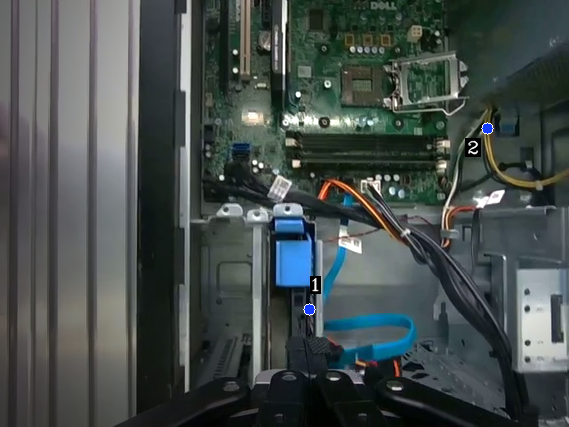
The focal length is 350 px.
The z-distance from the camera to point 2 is 33.6cm.
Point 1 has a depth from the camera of 21.6cm.
